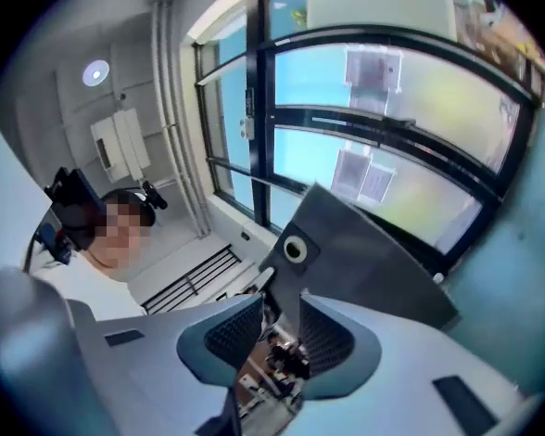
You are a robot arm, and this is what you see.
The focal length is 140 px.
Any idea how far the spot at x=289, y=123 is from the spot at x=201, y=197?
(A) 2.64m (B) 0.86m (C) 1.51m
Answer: (A) 2.64m
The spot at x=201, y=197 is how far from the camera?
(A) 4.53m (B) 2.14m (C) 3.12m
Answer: (C) 3.12m
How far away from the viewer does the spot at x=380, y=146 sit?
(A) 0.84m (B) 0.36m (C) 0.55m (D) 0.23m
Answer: (A) 0.84m
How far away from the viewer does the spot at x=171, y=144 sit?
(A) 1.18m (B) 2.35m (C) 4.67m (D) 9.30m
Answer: (B) 2.35m
